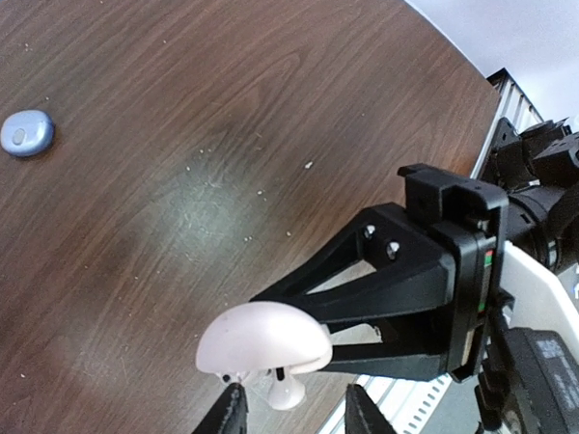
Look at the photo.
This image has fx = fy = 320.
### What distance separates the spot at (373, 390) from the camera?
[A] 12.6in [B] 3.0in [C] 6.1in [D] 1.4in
A

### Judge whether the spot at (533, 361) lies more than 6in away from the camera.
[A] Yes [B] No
B

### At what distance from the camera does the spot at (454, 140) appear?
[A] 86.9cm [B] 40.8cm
B

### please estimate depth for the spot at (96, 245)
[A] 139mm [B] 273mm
B

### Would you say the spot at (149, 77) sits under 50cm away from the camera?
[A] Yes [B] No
A

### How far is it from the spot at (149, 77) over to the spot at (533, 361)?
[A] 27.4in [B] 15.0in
B

